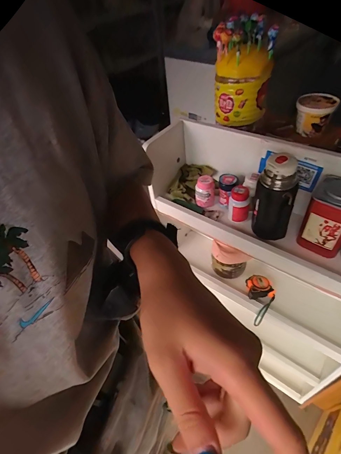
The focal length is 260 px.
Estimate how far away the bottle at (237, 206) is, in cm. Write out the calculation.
Opposite edges: (241, 185), (237, 222)
Actual size: about 9.1 cm
Size in the image = sqrt((241 - 237)^2 + (222 - 185)^2) = 37 px
Distance from the camera = focal length * actual size / size in the image = 260 * 9.1 / 37 = 63.9 cm
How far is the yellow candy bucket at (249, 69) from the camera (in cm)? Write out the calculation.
Opposite edges: (242, 14), (242, 127)
Actual size: about 27.6 cm
Size in the image = 127 - 14 = 113 px
Distance from the camera = focal length * actual size / size in the image = 260 * 27.6 / 113 = 63.5 cm
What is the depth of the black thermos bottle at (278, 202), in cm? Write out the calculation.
Opposite edges: (286, 152), (262, 240)
Actual size: about 18.7 cm
Size in the image = sqrt((286 - 262)^2 + (240 - 152)^2) = 91 px
Distance from the camera = focal length * actual size / size in the image = 260 * 18.7 / 91 = 53.4 cm
